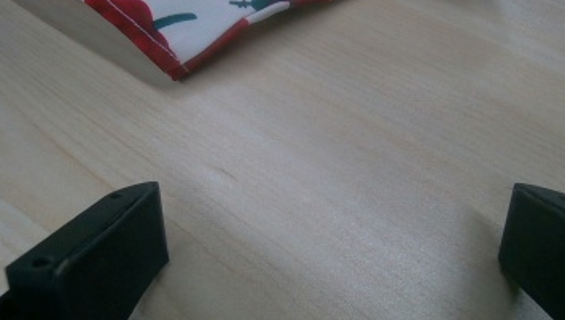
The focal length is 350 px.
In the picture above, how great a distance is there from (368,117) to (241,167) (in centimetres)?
4.5

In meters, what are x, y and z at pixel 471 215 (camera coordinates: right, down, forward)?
(0.056, 0.016, 0.098)

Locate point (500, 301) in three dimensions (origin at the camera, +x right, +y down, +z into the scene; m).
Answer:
(0.058, 0.038, 0.088)

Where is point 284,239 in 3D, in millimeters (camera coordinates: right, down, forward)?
(1, 23, 98)

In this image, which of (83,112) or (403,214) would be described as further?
(83,112)

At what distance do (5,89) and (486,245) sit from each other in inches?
6.48

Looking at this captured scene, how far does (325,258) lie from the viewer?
95mm

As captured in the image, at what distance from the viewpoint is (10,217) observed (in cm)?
10.5

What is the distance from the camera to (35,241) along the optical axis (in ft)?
0.330

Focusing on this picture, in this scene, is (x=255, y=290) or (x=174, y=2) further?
(x=174, y=2)

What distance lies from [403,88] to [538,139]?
0.046 m

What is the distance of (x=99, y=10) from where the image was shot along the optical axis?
114 millimetres

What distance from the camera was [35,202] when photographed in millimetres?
106

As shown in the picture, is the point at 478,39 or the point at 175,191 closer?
the point at 175,191

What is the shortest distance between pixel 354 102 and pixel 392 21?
0.041m

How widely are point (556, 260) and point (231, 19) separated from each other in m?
0.110

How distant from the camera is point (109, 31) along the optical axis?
0.135 metres

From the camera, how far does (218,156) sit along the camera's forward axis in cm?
11.0

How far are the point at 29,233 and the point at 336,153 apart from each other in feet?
0.307

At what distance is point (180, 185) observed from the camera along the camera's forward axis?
4.21 inches

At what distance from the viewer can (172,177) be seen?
0.108 m
